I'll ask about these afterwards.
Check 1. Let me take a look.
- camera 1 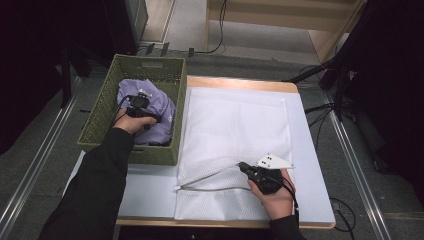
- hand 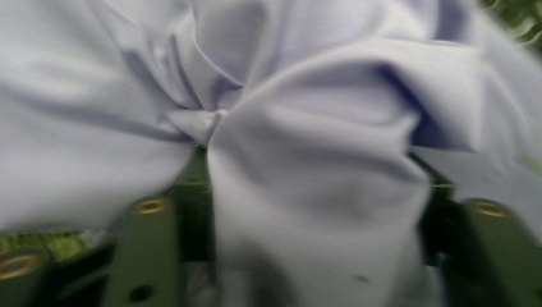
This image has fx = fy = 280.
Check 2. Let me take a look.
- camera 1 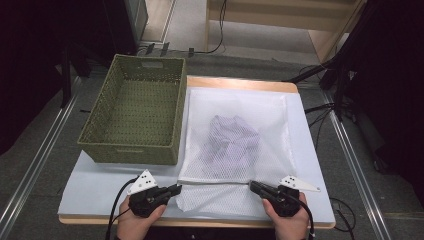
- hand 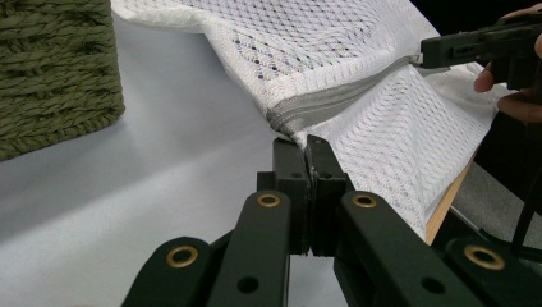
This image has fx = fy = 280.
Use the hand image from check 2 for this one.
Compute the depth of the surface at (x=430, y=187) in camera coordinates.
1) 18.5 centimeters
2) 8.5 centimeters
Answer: 1)
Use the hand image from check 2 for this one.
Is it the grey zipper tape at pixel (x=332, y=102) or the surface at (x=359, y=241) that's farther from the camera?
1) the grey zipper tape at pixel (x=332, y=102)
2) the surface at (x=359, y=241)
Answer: 1)
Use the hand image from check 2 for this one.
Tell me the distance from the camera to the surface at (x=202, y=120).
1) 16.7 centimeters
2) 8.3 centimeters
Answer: 1)
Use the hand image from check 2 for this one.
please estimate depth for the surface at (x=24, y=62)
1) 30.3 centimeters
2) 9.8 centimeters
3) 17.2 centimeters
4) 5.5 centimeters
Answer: 2)
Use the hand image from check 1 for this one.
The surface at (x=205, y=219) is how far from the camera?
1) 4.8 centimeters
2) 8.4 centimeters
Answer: 2)
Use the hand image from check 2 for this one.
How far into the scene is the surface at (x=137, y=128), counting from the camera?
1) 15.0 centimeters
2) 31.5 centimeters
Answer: 1)
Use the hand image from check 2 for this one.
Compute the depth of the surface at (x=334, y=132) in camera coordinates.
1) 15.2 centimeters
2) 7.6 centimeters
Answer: 1)
